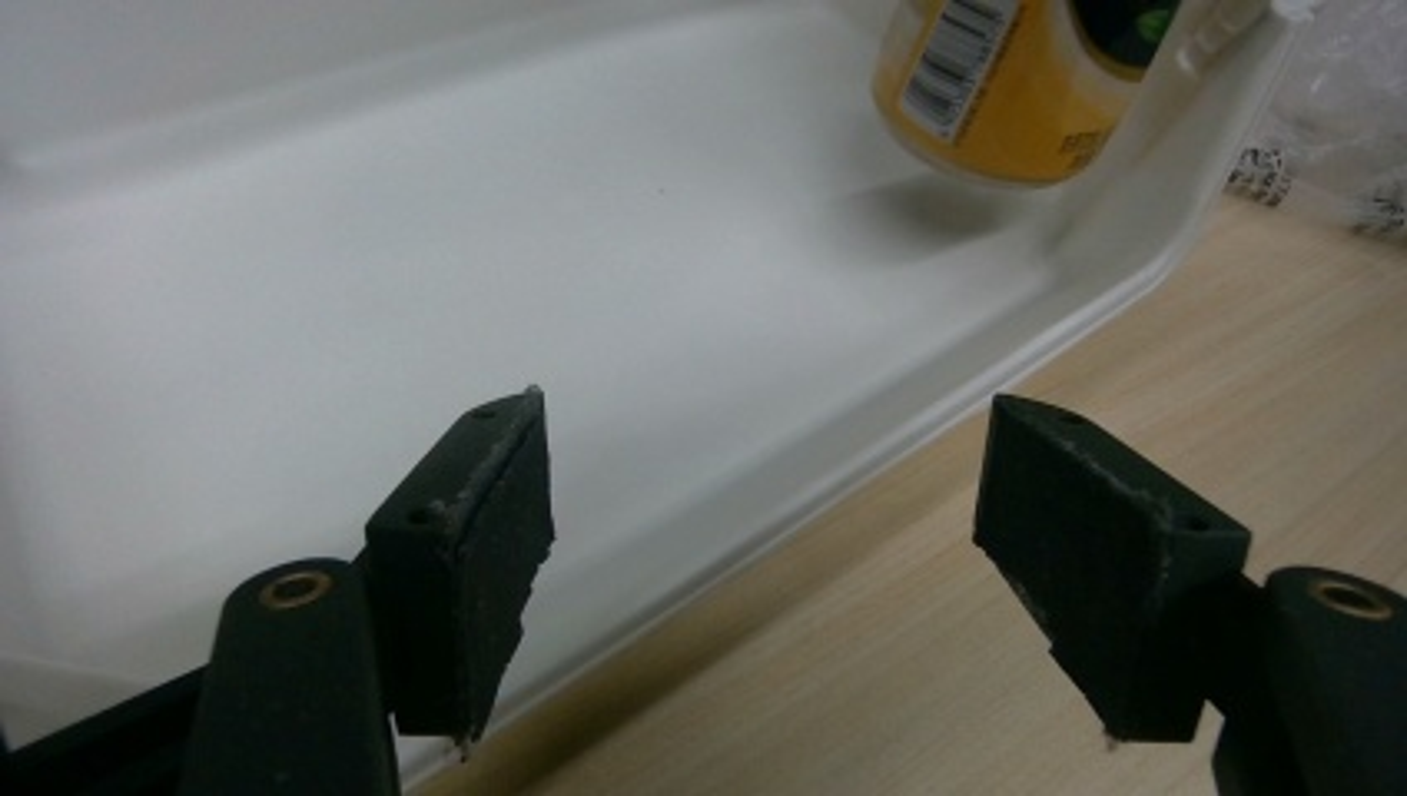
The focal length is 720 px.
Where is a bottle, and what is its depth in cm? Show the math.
Pixel: (1010, 74)
Edges: (874, 92), (1133, 92)
Apparent span = 1133 - 874 = 259 px
Actual span ≈ 6.1 cm
Distance from the camera = focal length · actual span / apparent span = 720 · 6.1 / 259 = 17.0 cm
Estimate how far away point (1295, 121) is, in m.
0.237
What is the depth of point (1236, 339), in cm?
20.5
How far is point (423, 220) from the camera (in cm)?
20.1
